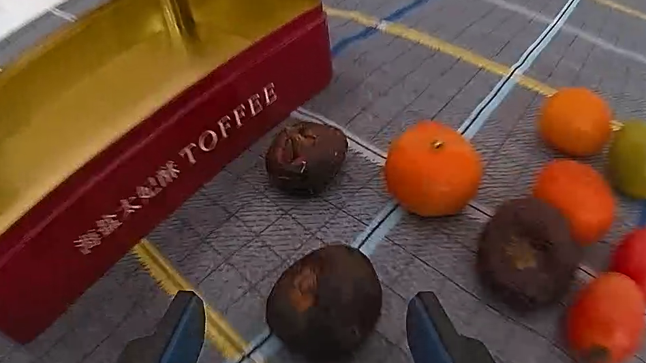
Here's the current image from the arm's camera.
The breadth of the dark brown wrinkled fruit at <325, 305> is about 4 centimeters.
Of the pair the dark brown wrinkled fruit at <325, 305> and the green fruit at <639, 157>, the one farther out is the green fruit.
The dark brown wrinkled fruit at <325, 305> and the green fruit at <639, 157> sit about 16 centimeters from each other.
